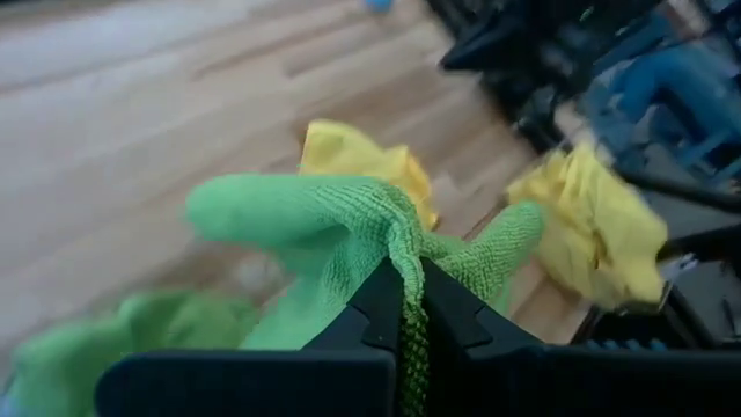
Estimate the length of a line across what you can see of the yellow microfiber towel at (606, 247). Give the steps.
True size: about 24.6 cm
Edge pixels: (532, 170), (658, 301)
Size in pixels = sqrt((658 - 532)^2 + (301 - 170)^2) = 182 px
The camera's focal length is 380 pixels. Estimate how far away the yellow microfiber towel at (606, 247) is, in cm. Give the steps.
Depth = focal length * true size / size in pixels = 380 * 24.6 / 182 = 51.4 cm
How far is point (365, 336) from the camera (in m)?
0.063
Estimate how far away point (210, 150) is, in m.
0.428
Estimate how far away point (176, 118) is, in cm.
42.2
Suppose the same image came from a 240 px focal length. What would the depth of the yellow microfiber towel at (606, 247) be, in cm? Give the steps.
Depth = focal length * true size / size in pixels = 240 * 24.6 / 182 = 32.4 cm
